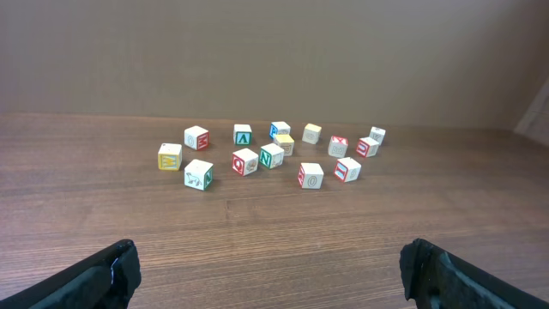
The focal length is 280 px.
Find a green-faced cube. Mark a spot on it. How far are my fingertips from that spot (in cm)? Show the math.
Where the fingertips would meet: at (272, 253), depth ≈ 9.5 cm
Green-faced cube: at (271, 155), depth ≈ 45.6 cm
Forward = object depth - fingertip depth = 45.6 - 9.5 = 36.1 cm
Right of the fingertips ≈ -0.5 cm
Down from the fingertips ≈ -3.3 cm
Distance = √(forward² + right² + down²) = √(36.1² + (-0.5)² + (-3.3)²) = 36.3 cm
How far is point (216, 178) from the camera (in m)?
0.424
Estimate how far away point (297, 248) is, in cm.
32.8
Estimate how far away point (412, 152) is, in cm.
61.8
